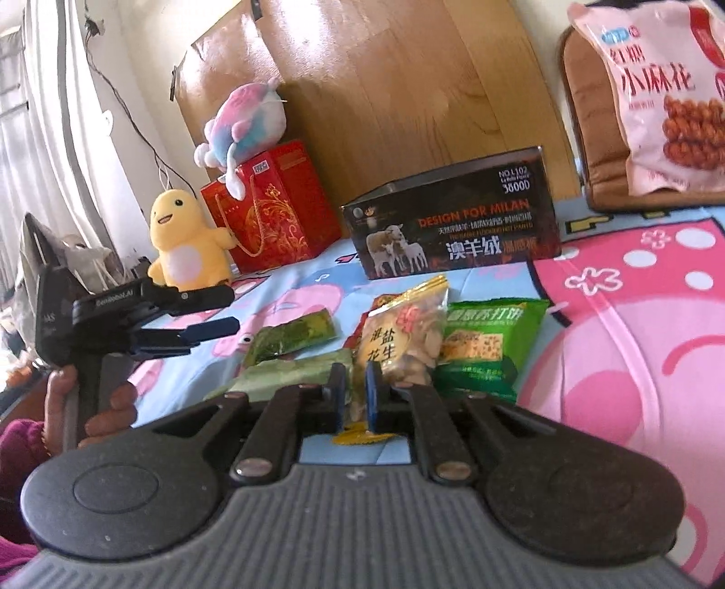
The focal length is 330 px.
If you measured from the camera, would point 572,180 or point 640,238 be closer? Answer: point 640,238
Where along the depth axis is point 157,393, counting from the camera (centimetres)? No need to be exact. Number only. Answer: 30
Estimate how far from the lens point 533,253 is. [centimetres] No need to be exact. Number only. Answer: 25
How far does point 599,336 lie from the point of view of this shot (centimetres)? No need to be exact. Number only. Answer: 15
